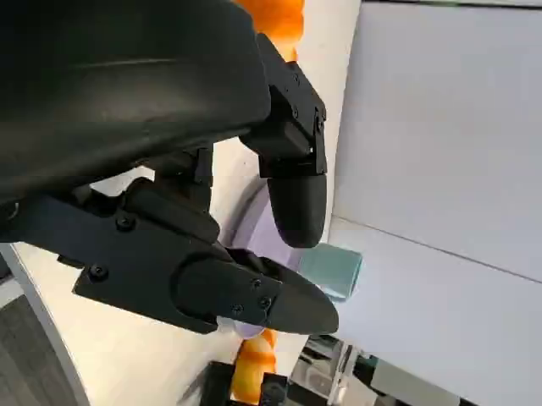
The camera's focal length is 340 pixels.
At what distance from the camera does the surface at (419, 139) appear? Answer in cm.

54.4 cm

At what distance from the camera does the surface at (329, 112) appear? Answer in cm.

51.0 cm

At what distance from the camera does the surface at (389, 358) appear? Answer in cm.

83.0 cm

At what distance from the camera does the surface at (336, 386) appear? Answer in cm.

183.2 cm

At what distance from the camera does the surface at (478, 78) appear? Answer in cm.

46.5 cm

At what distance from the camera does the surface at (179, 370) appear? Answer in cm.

30.8 cm

